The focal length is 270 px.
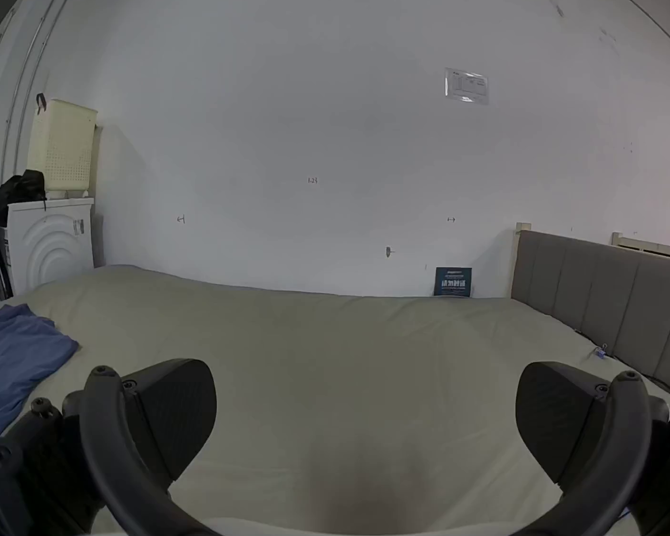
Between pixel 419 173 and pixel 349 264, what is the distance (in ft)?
1.596

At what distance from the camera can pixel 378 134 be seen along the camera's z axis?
101.7cm

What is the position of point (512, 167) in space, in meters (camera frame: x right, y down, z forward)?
(0.816, -0.450, 1.003)

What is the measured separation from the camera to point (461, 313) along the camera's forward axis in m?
0.882

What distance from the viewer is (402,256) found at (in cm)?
112.7

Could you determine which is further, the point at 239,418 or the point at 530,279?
the point at 530,279

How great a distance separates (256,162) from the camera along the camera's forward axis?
1073 mm

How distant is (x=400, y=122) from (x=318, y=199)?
47.9 centimetres

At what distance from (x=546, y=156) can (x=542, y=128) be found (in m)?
0.148

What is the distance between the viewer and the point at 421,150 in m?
1.021

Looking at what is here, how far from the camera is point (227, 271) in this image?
118.8 cm

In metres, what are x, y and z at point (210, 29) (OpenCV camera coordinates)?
(-0.689, -1.155, 0.915)

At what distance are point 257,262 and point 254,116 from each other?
0.642 metres

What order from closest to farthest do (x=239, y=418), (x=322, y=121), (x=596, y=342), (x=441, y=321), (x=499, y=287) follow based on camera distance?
(x=239, y=418)
(x=596, y=342)
(x=441, y=321)
(x=322, y=121)
(x=499, y=287)

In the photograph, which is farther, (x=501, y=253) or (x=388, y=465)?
(x=501, y=253)

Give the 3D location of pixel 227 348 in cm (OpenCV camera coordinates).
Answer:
(-27.1, 20.5, 63.7)

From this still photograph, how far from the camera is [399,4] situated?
2.760ft

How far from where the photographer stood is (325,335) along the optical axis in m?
0.753

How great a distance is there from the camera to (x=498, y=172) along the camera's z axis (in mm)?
1015

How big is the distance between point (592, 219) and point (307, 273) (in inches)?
61.37

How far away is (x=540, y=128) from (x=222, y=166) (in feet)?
5.060

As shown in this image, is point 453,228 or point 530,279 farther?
point 453,228

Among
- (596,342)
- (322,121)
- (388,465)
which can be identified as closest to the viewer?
(388,465)
